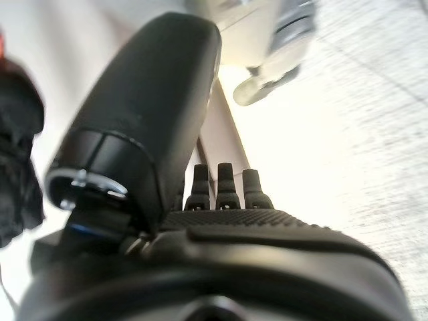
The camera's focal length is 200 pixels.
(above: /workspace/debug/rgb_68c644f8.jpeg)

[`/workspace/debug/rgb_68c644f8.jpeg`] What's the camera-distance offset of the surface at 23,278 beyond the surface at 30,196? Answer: Roughly 10.2cm
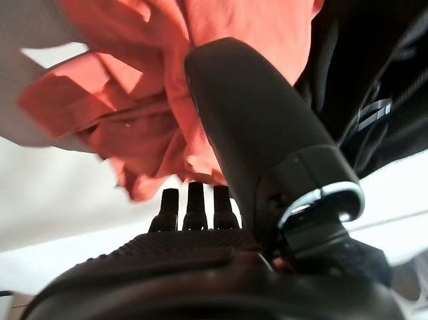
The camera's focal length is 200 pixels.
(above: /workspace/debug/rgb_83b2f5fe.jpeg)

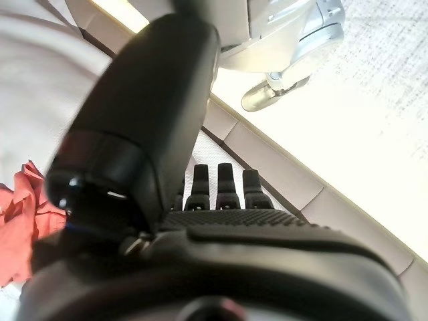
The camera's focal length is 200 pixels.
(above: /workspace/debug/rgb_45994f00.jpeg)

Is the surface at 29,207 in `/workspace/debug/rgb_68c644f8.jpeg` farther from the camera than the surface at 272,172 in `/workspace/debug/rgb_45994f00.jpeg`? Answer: No
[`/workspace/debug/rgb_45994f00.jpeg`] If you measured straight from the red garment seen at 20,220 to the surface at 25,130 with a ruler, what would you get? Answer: Roughly 17.9cm
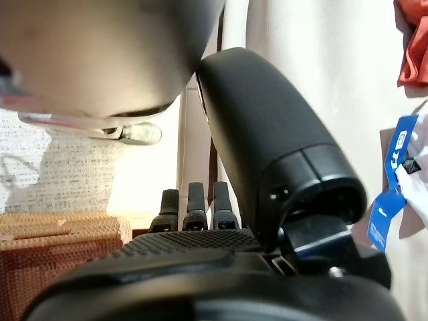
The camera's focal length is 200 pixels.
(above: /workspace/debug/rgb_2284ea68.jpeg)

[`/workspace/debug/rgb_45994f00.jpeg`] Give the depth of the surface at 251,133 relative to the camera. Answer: Roughly 49.5cm
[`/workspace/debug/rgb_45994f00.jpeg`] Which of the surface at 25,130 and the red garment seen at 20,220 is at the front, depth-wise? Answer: The red garment seen at 20,220
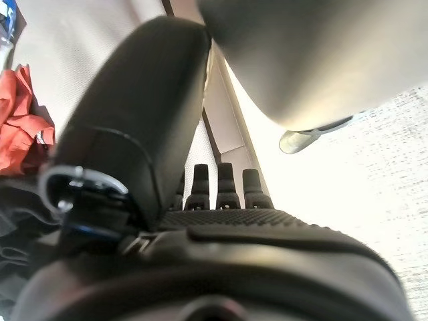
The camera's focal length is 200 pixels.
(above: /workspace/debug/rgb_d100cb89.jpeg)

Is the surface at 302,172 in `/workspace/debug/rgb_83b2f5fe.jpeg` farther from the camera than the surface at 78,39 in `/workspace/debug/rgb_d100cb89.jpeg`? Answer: No
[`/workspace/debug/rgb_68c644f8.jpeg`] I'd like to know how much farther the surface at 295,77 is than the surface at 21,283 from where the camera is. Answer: Roughly 17.1cm
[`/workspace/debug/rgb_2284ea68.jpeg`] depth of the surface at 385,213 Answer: Roughly 29.9cm
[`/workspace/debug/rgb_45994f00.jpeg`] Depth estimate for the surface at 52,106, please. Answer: Roughly 40.7cm
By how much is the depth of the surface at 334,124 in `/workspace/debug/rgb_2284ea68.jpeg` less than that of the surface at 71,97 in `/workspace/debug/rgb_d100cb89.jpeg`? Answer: 6.7cm
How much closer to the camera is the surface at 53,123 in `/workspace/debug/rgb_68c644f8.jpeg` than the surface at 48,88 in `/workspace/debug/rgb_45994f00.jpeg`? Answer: 5.8cm
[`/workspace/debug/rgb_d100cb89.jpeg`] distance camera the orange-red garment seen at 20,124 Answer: Roughly 33.9cm
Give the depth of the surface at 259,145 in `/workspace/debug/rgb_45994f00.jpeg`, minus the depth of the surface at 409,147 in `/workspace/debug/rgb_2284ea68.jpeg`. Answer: 20.0cm
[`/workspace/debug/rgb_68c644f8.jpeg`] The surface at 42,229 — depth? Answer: Roughly 39.2cm
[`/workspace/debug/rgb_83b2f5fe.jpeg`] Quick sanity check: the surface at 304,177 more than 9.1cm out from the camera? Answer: No
